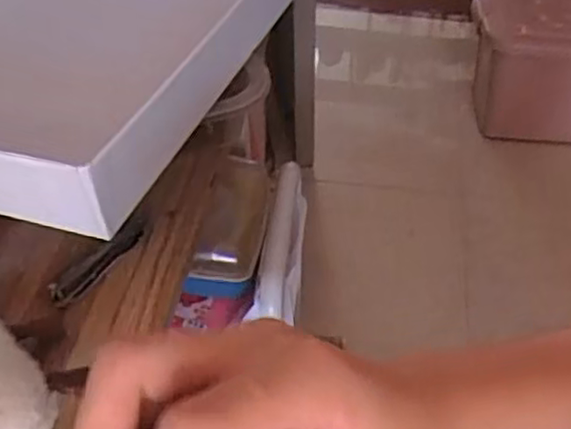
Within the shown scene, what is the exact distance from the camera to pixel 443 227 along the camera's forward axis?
1456 mm

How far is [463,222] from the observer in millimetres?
1464

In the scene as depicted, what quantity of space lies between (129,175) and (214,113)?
101mm

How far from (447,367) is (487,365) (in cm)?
2.4

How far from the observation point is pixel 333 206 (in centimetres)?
143.5

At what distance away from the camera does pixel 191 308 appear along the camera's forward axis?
0.512 m

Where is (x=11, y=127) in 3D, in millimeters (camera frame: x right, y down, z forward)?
(-157, -49, 428)

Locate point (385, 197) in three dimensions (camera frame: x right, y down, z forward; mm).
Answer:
(227, -35, 1484)

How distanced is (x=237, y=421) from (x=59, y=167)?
0.559ft

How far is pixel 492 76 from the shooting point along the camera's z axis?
4.831 feet

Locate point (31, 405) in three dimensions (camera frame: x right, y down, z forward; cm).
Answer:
(-10.2, 7.9, 28.9)

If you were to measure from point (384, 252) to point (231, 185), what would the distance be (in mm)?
886

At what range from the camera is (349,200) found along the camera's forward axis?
1450 mm

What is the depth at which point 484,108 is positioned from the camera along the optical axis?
1543mm

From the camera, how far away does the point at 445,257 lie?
142.5cm

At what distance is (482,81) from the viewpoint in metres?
1.511
